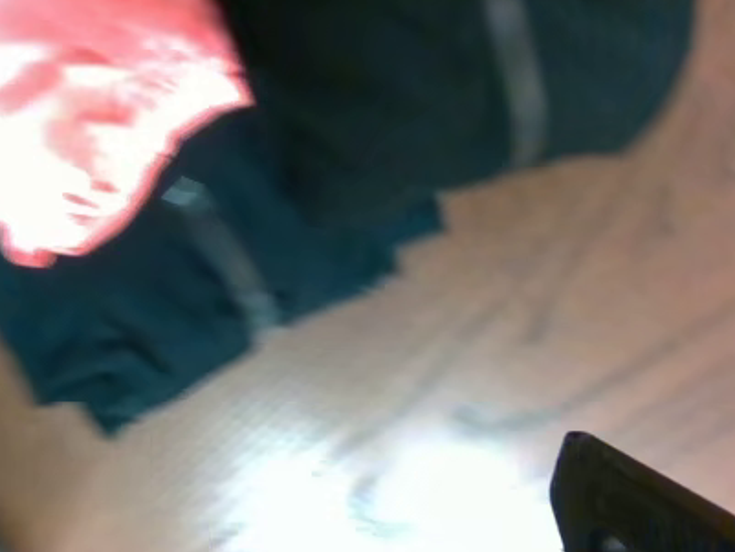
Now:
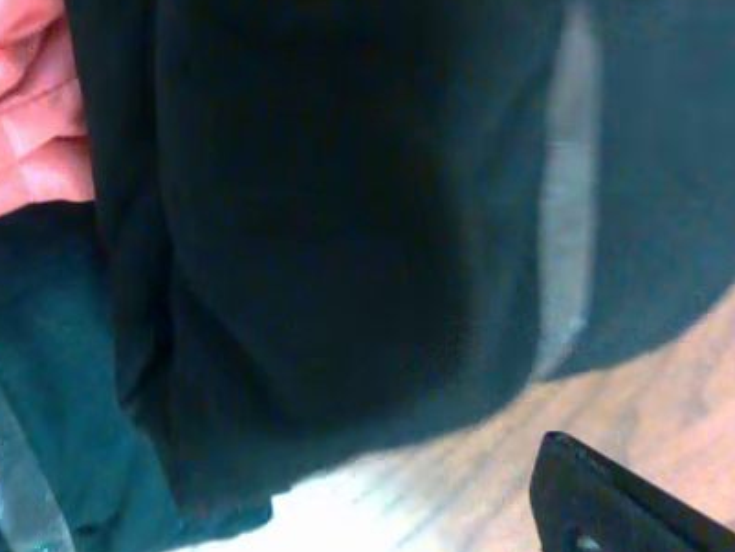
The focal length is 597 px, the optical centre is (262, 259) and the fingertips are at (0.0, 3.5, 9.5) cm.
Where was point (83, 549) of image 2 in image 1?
[279, 306]
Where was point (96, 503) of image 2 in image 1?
[281, 276]
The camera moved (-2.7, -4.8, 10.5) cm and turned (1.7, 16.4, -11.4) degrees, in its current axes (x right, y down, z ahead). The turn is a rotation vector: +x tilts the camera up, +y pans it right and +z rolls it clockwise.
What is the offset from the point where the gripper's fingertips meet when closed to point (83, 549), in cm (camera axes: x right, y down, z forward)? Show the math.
In image 1: (279, 306)
Lens distortion: small
Corrected for the turn = (279, 306) rotated by (-1.7, -16.4, 11.4) degrees = (94, 311)
Shift in y = 311 - 549 = -238 px
Pixels from centre = 311 - 259 = 52 px
Depth = (focal length · move down - pixels from centre · move ahead) / shift = (597 · (-4.8) - 52 · 10.5) / (-238) = (-2865.6 - 546) / (-238) = -3411.6 / (-238) = 14.3 cm
Right of the camera = (x - centre x) · depth / focal length = (83 - 262) · 14.3 / 597 = -4.3 cm
Down from the camera = (y - centre y) · depth / focal length = (549 - 259) · 14.3 / 597 = 6.9 cm
From the fingertips = (right, down, depth) - fingertips = (-4.3, 6.9, 14.3) - (0.0, 3.5, 9.5) = (-4.3, 3.4, 4.8) cm
Would the fingertips close on that exact spot? no
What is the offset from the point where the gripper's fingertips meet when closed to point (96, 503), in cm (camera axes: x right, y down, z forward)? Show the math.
In image 1: (281, 276)
Lens distortion: small
Corrected for the turn = (281, 276) rotated by (-1.7, -16.4, 11.4) degrees = (102, 281)
Shift in y = 281 - 503 = -222 px
Pixels from centre = 281 - 259 = 22 px
Depth = (focal length · move down - pixels from centre · move ahead) / shift = (597 · (-4.8) - 22 · 10.5) / (-222) = (-2865.6 - 231) / (-222) = -3096.6 / (-222) = 13.9 cm
Right of the camera = (x - centre x) · depth / focal length = (96 - 262) · 13.9 / 597 = -3.9 cm
Down from the camera = (y - centre y) · depth / focal length = (503 - 259) · 13.9 / 597 = 5.7 cm
From the fingertips = (right, down, depth) - fingertips = (-3.9, 5.7, 13.9) - (0.0, 3.5, 9.5) = (-3.9, 2.2, 4.4) cm
Would the fingertips close on that exact spot? no
